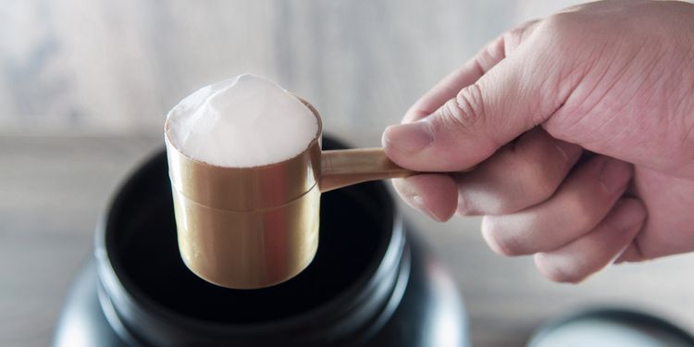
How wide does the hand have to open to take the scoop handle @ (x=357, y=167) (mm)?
12 mm or so.
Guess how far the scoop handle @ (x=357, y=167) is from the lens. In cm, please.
The camera is 34.7 cm from the scoop handle @ (x=357, y=167).
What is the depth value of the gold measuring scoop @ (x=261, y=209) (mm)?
Approximately 330 mm.
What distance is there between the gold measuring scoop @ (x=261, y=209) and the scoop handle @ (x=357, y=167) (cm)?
roughly 3.9 cm
